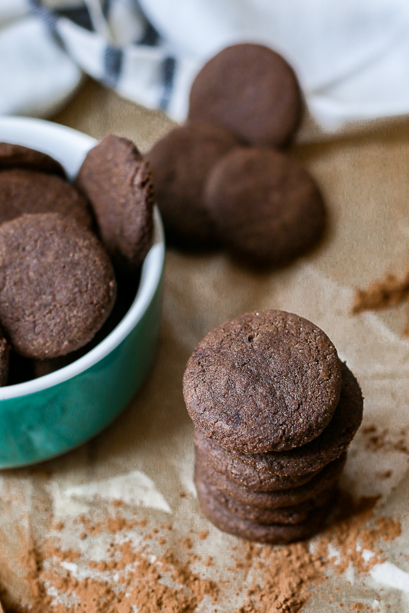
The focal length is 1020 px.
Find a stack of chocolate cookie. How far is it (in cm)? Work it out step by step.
Location: (270, 424)
Endpoints: (270, 310), (270, 541)
Span in the image = 541 − 310 = 231 px
Actual span ≈ 7.4 cm
Distance from the camera = focal length × actual span ÷ span in the image = 1020 × 7.4 ÷ 231 = 32.7 cm
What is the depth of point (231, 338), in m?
0.330
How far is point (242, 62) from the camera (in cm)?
47.5
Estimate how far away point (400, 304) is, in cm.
43.1
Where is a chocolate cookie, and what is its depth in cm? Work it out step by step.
Location: (262, 382)
Endpoints: (185, 401), (339, 364)
Span in the image = √((339 − 185)² + (401 − 364)²) = 158 px
Actual span ≈ 5.0 cm
Distance from the camera = focal length × actual span ÷ span in the image = 1020 × 5.0 ÷ 158 = 32.3 cm
